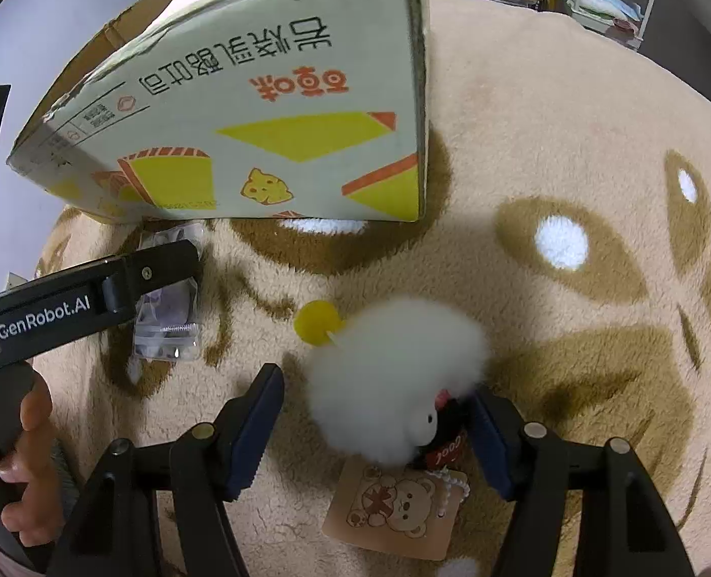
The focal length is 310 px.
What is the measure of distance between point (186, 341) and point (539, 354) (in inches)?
6.55

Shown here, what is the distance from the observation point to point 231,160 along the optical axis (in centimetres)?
10.1

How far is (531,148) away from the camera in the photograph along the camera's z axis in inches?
5.33

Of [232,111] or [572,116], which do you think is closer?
[232,111]

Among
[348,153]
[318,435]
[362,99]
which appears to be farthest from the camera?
[318,435]

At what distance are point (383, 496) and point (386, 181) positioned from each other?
116 millimetres

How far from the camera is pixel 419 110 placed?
0.239ft

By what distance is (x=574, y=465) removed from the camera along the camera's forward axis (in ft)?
0.182

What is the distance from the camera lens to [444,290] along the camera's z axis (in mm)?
124

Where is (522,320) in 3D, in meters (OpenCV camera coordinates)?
(0.068, 0.013, 0.114)

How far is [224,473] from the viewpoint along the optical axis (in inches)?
2.44

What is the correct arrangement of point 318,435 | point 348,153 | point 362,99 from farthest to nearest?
1. point 318,435
2. point 348,153
3. point 362,99

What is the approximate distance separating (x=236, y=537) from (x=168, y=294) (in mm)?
132

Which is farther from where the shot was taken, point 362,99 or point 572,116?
point 572,116

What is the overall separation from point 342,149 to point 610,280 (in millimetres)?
129

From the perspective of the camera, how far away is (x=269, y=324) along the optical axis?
138 mm

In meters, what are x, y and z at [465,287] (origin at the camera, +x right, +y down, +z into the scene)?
(0.045, 0.000, 0.123)

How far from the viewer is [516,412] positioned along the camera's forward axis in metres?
0.076

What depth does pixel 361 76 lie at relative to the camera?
0.063 meters

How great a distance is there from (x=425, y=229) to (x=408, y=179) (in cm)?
3.4

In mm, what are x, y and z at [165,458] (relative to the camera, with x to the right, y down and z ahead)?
(-52, 46, 64)

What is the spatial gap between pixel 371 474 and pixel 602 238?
0.482 feet

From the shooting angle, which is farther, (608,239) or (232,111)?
(608,239)
